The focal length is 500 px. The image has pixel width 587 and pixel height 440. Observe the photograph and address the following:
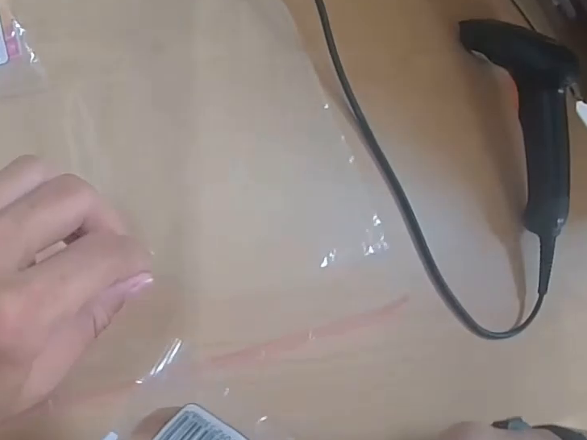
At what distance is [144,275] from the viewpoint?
198 millimetres

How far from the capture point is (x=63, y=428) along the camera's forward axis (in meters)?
0.246

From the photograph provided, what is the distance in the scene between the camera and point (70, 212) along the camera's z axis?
16.2 centimetres

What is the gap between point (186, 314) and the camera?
10.81 inches

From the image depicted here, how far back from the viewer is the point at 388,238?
0.323m

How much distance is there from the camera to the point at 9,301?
0.415 feet
